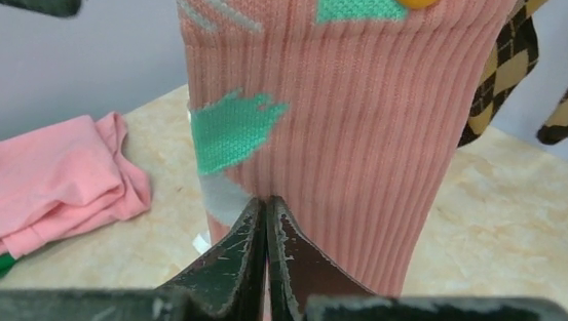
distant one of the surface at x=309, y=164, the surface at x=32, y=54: the surface at x=32, y=54
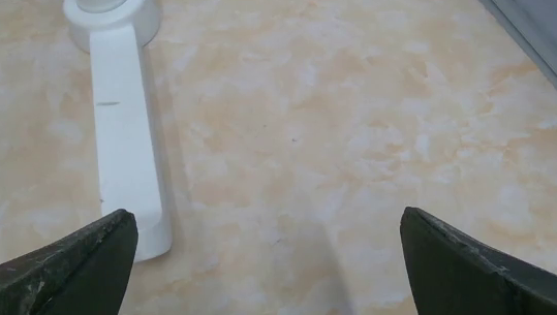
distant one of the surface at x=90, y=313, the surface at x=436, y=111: the surface at x=436, y=111
